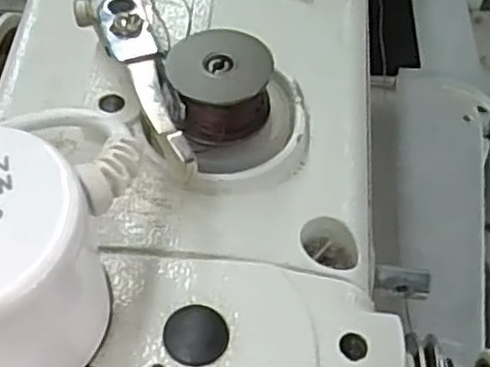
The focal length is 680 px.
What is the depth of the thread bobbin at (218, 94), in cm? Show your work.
Edges: (218, 29), (218, 146)
Actual size ≈ 2.6 cm
Size in pixels = 146 - 29 = 117 px
Depth = focal length * actual size / size in pixels = 680 * 2.6 / 117 = 15.1 cm
